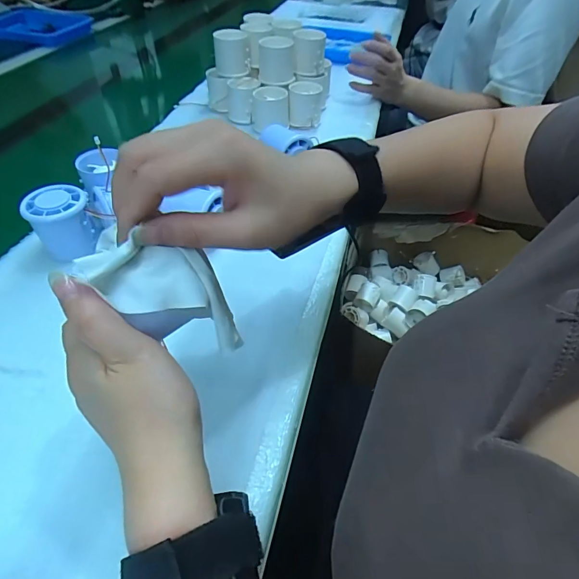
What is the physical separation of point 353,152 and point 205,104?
506mm

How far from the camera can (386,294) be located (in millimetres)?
950

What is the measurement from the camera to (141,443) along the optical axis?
167 mm

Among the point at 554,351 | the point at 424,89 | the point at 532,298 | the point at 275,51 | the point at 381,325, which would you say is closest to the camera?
the point at 554,351

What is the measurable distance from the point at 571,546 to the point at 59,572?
0.254m

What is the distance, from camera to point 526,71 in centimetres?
67.2

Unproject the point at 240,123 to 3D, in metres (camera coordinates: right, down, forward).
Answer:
(-0.077, -0.260, 0.602)

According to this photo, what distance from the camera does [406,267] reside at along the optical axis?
1040 millimetres

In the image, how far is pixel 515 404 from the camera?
13.7 cm

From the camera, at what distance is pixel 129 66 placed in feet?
3.985

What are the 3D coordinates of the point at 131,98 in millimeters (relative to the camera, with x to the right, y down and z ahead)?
(-505, -610, 1227)

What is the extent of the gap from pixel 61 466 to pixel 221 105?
0.543 m

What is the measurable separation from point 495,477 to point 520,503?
0.48 inches

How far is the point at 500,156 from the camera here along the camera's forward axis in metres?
0.279

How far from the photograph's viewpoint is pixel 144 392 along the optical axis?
0.560ft

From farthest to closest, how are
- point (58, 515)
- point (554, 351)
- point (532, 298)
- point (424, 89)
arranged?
point (424, 89), point (58, 515), point (532, 298), point (554, 351)

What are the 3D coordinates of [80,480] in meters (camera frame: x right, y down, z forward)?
(-0.136, 0.124, 0.249)

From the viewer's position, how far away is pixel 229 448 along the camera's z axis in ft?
0.866

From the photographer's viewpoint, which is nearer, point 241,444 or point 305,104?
point 241,444

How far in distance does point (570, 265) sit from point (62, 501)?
0.308 metres

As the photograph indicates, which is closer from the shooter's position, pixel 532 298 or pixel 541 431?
pixel 541 431

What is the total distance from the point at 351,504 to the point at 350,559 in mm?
23
